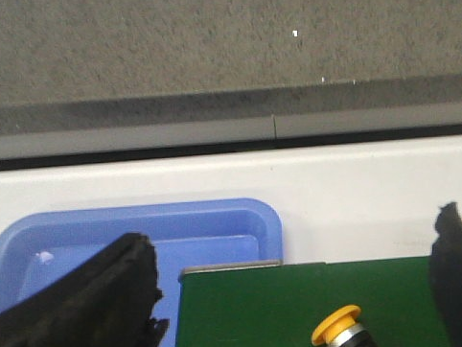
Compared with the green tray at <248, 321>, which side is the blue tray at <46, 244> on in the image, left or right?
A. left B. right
A. left
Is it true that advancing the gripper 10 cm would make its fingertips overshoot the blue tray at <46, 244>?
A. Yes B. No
B. No
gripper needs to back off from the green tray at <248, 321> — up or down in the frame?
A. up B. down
A. up
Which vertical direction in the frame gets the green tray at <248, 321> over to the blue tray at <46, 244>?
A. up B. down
A. up
